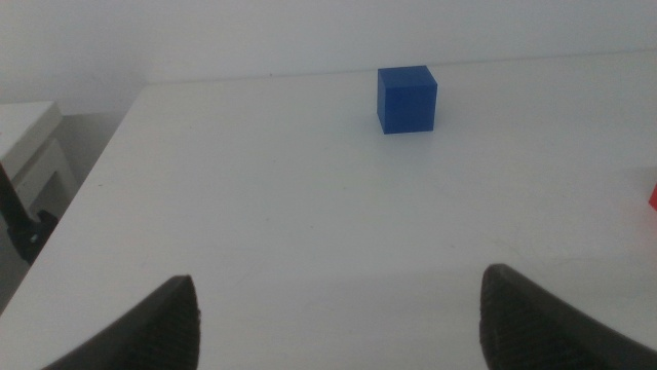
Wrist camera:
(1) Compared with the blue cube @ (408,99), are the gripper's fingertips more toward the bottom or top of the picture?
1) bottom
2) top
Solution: 1) bottom
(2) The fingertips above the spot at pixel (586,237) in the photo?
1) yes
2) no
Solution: 2) no
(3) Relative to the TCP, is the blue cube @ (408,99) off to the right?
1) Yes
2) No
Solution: 1) Yes
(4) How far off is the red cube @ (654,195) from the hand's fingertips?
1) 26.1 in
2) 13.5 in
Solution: 2) 13.5 in
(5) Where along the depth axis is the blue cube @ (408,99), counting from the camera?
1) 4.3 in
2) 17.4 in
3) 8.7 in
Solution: 2) 17.4 in
